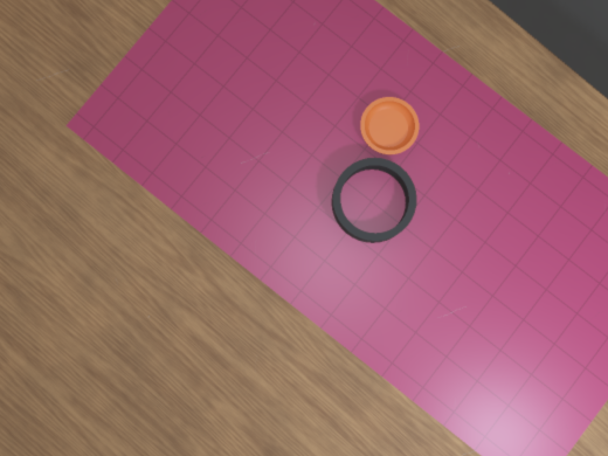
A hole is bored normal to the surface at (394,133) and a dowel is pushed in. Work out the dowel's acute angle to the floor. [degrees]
roughly 90°
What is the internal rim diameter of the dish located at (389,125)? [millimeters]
roughly 57mm
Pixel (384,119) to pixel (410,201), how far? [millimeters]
roughly 104mm
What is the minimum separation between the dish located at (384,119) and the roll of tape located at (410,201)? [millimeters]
roughly 8mm
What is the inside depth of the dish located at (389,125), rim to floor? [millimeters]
roughly 9mm
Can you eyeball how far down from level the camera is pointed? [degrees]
roughly 83°
